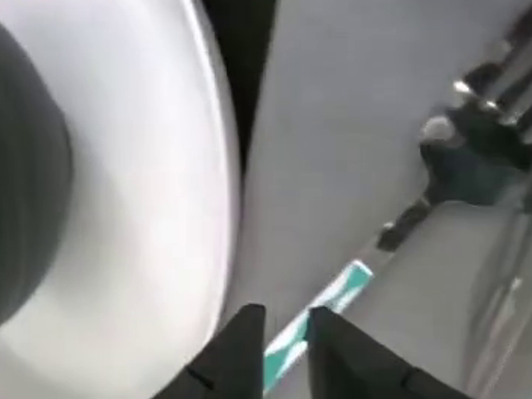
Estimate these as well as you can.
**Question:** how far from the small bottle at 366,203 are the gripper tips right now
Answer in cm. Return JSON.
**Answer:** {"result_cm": null}

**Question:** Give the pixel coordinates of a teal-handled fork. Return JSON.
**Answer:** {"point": [457, 150]}

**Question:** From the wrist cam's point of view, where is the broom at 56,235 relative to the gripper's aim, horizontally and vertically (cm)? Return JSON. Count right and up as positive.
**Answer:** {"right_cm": null, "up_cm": null}

